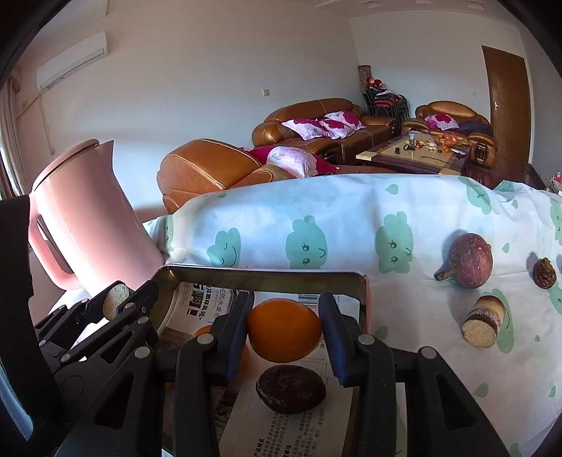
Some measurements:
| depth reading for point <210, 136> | 204.7 centimetres |
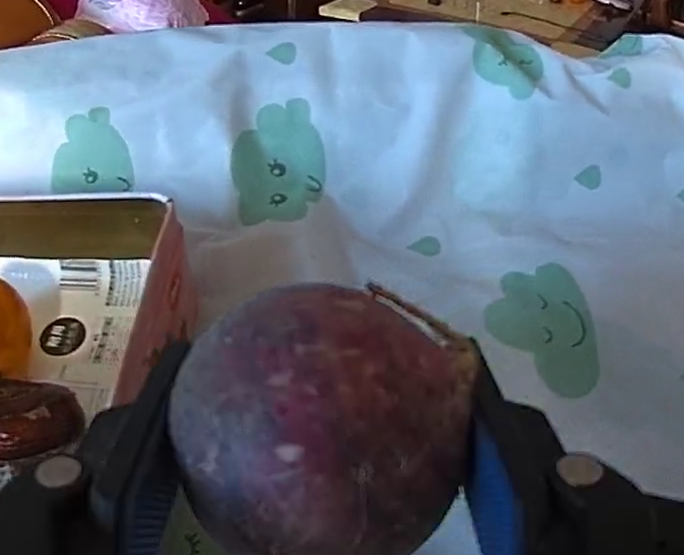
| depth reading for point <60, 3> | 115.0 centimetres |
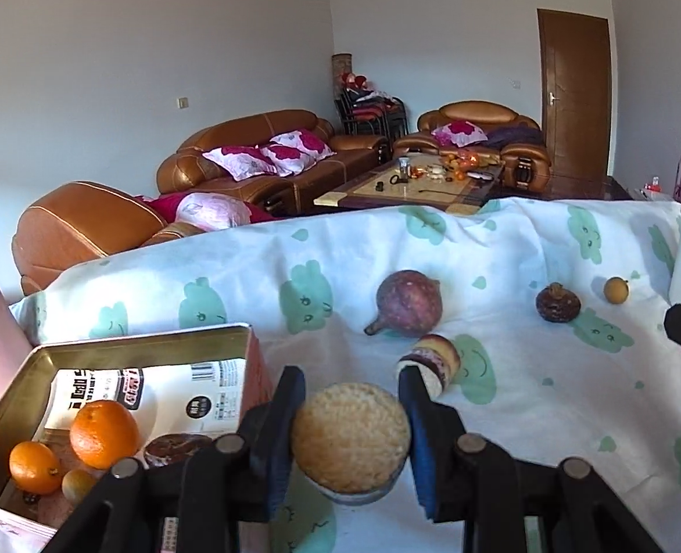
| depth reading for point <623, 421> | 15.6 centimetres |
